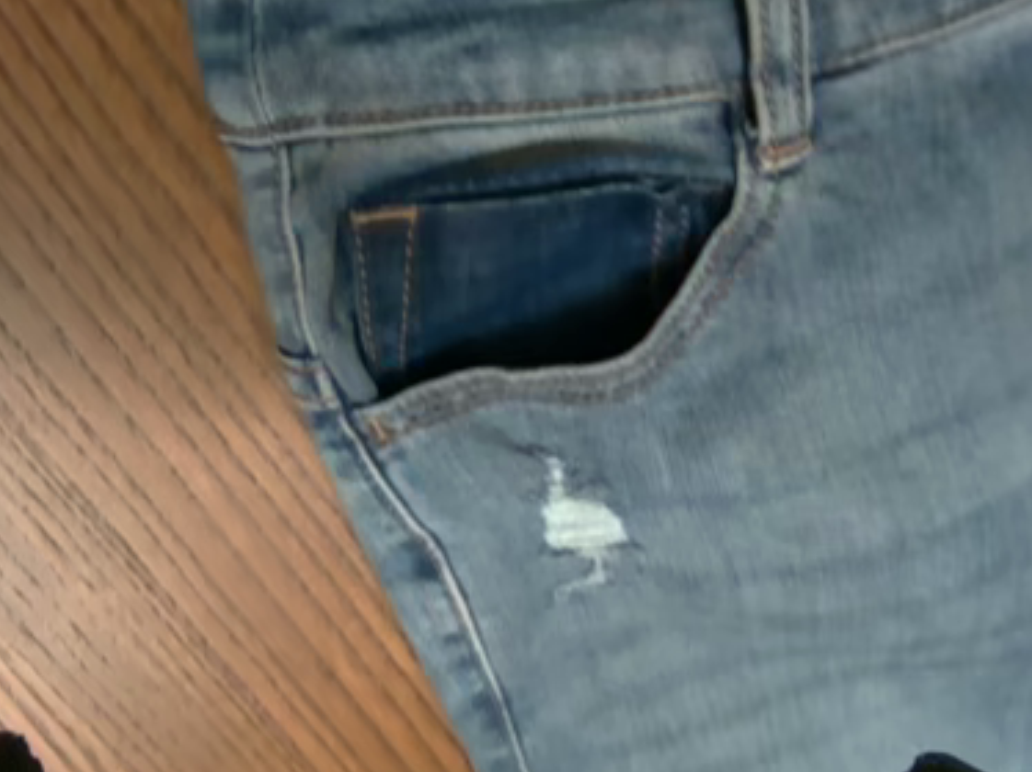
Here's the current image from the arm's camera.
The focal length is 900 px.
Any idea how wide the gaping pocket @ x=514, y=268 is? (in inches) I'd say 1.8 in.
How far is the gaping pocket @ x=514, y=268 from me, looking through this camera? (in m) I'd say 0.201 m.
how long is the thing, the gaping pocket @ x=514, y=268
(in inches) Approximately 3.3 in.
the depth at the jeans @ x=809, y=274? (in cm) It's 21.7 cm away.
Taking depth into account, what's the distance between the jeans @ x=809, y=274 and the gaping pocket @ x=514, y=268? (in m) ~0.074 m
